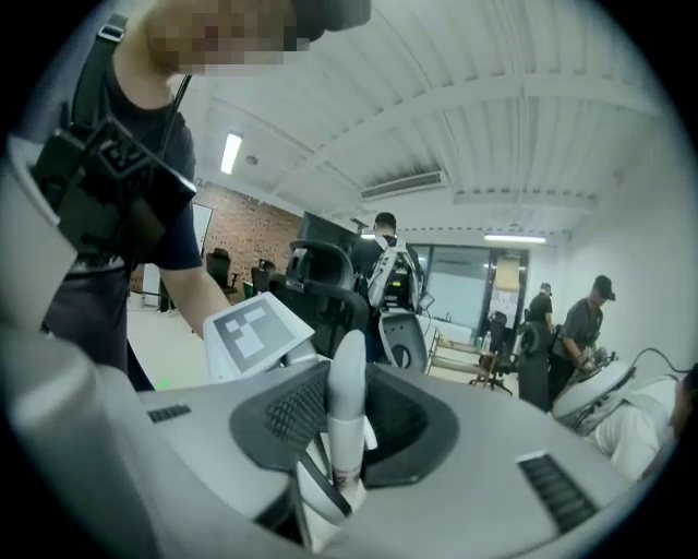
distance from camera to the white round-tipped plastic stick at pixel <347, 383> - 9 centimetres
the white round-tipped plastic stick at pixel <347, 383> → the surface at <446, 242> length - 477 centimetres
depth to the surface at <281, 360> - 12 centimetres
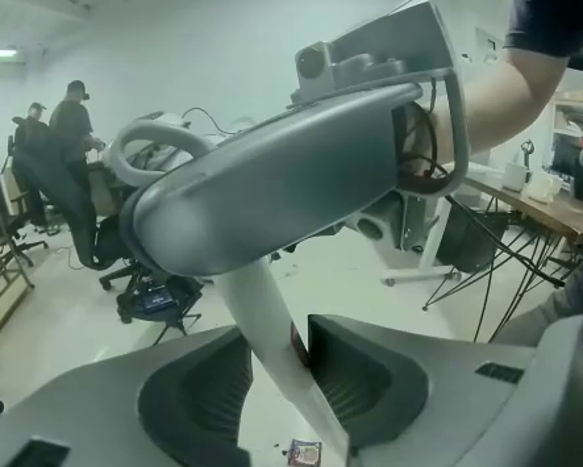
distance from camera to the surface at <116, 337> - 76 centimetres
the surface at <363, 266> → the surface at <128, 269> length - 159 centimetres
depth to the surface at <363, 266> - 139 centimetres
